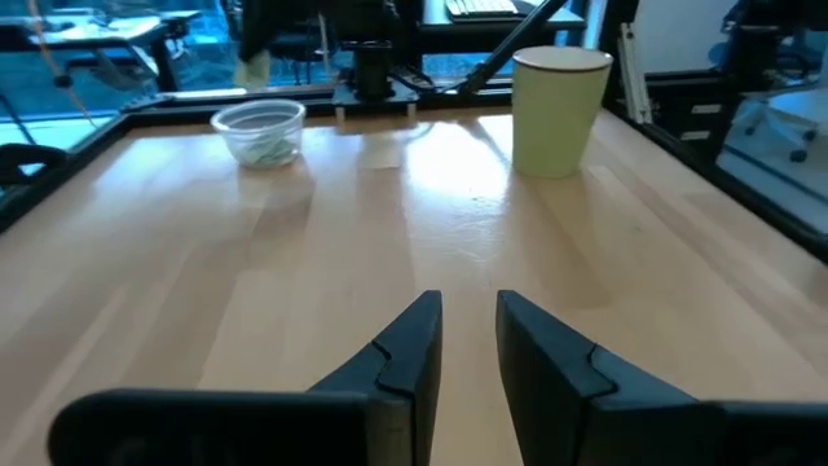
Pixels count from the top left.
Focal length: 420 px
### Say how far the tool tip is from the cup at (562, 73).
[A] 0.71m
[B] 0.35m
[B]

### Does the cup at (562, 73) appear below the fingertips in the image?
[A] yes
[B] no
[B]

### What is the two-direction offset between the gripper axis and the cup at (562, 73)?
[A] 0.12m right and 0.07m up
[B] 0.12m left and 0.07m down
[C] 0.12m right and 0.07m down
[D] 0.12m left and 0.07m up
[A]

